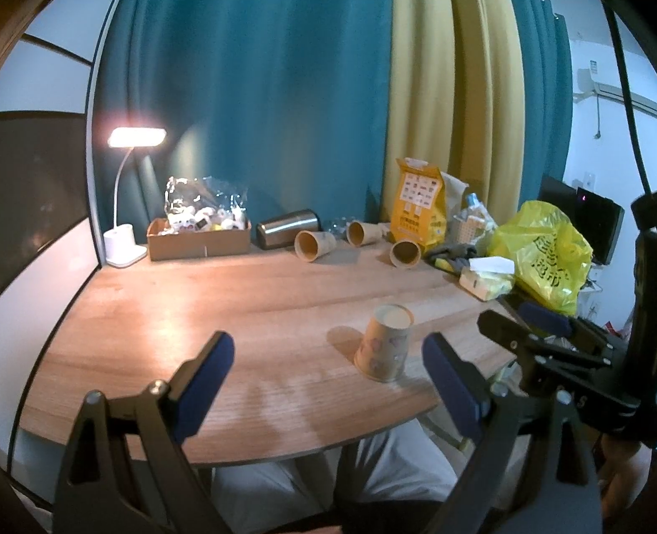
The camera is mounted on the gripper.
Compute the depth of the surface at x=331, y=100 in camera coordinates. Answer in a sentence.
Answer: Its depth is about 59.8 cm.
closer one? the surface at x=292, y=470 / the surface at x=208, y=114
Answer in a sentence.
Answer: The surface at x=292, y=470 is closest.
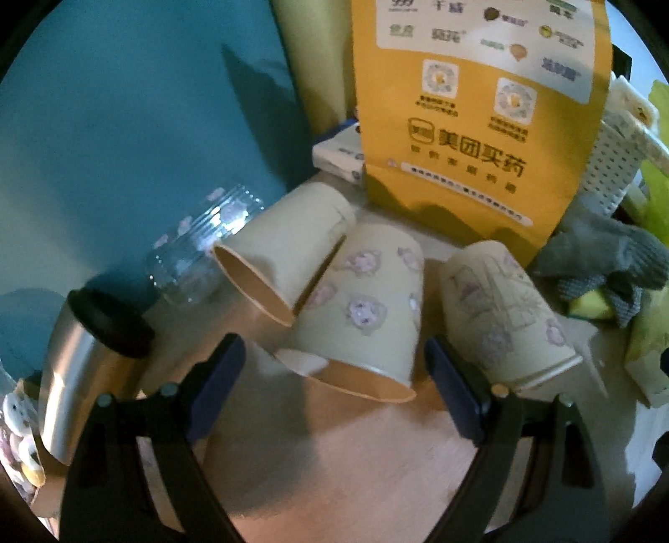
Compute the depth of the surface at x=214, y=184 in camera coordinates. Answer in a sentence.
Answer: Its depth is about 19.5 cm.
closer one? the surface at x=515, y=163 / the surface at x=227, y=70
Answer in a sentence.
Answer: The surface at x=515, y=163 is closest.
